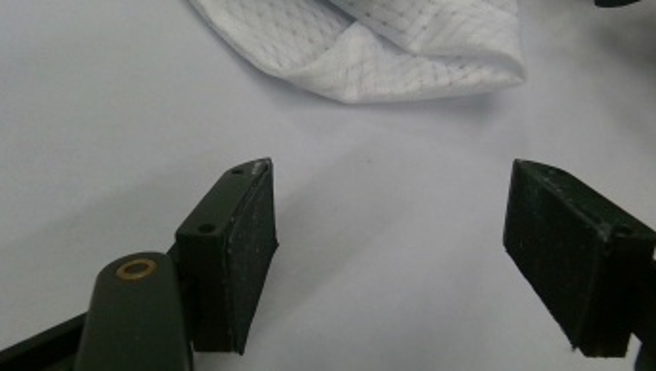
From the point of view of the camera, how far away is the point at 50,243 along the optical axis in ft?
0.362

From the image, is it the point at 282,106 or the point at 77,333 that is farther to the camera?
the point at 282,106

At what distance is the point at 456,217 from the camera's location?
15.0 cm

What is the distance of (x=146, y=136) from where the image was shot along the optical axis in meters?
0.129

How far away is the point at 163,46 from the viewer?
143 millimetres

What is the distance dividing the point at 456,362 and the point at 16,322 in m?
0.119

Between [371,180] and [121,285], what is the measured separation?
0.313 ft

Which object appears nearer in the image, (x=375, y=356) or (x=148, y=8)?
(x=375, y=356)

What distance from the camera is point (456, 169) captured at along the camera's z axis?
0.522 feet

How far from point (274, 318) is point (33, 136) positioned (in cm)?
8.4

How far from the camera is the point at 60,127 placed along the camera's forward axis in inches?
4.83

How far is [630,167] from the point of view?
19.1 cm

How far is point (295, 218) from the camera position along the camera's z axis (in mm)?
132

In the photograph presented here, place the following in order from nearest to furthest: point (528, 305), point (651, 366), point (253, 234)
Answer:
point (651, 366) → point (253, 234) → point (528, 305)

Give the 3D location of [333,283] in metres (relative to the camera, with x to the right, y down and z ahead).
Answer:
(0.002, 0.030, 0.127)

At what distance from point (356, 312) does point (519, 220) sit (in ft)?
0.187

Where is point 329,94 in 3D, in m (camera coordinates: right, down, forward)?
(0.001, -0.033, 0.152)
